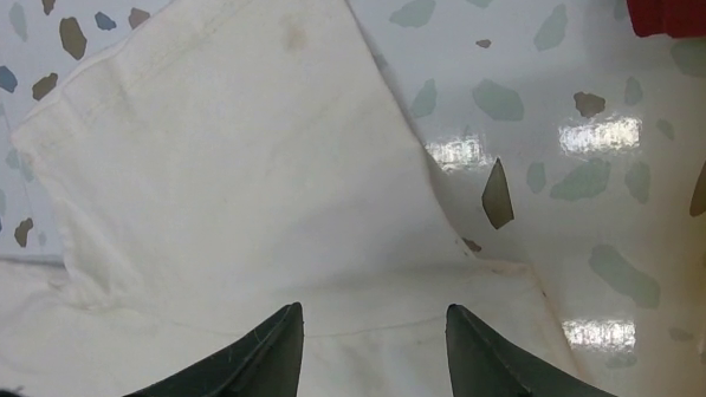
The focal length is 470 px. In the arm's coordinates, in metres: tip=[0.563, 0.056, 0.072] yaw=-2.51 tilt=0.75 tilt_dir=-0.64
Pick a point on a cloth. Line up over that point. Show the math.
Cloth: pixel (681, 4)
Spot straight below the gripper: (408, 281)
Gap right in the image ~ 0.078 m
Gap up in the image ~ 0.085 m
Image right, in the arm's axes = (cos(yaw), sin(yaw)) = (cos(-2.51), sin(-2.51)) = (-0.807, -0.590)
Image up, in the arm's axes = (-sin(yaw), cos(yaw)) = (0.590, -0.807)
Move = gap right * image right + gap up * image up = 0.078 * (-0.807, -0.590) + 0.085 * (0.590, -0.807) = (-0.013, -0.115) m
Target = tip + move = (0.563, 0.056) + (-0.013, -0.115) = (0.550, -0.059) m
Distance to move = sqrt((-0.013)**2 + (-0.115)**2) = 0.116 m
Already lined up (within 0.02 m)? 0.116 >= 0.02, so no
